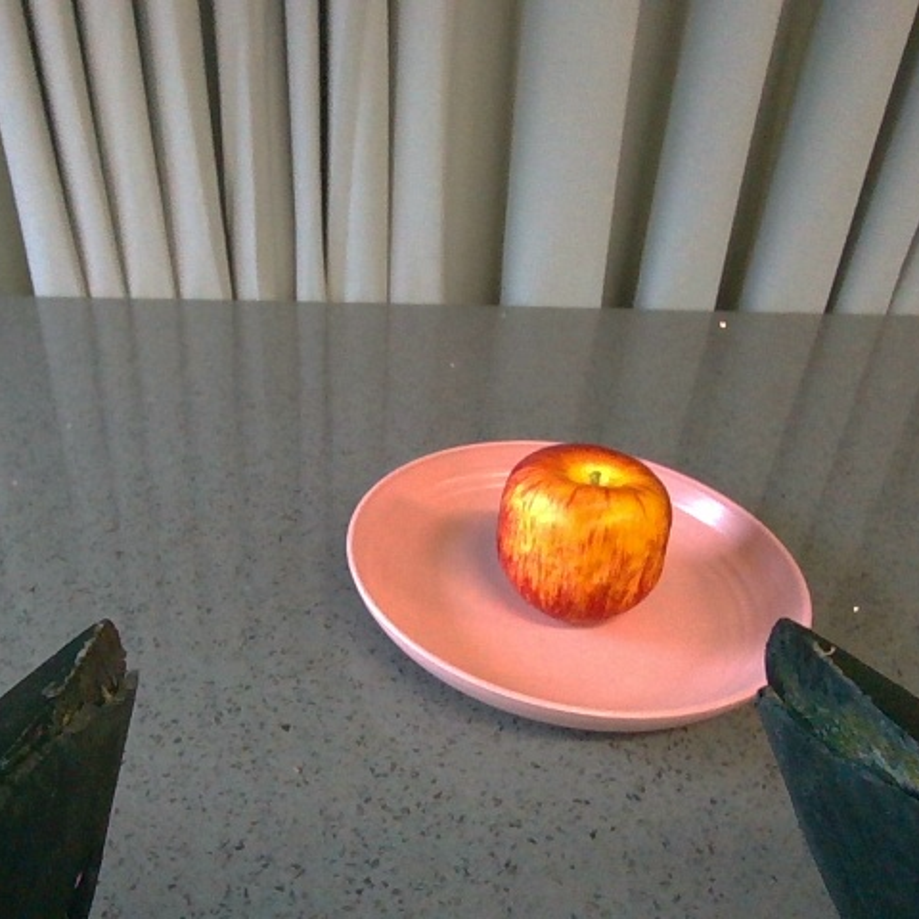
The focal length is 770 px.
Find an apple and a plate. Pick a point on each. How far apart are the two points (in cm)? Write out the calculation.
Apple: pixel (582, 527), depth ~ 29.0 cm
Plate: pixel (676, 661), depth ~ 30.6 cm
Difference in the image plane ~ 7.0 cm
Depth difference = 30.6 - 29.0 = 1.6 cm
Total distance = sqrt(difference in the image plane**2 + depth difference**2) = sqrt(7.0**2 + 1.6**2) = 7.2 cm
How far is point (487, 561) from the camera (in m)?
0.362
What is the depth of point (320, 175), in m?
0.670
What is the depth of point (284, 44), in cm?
61.9
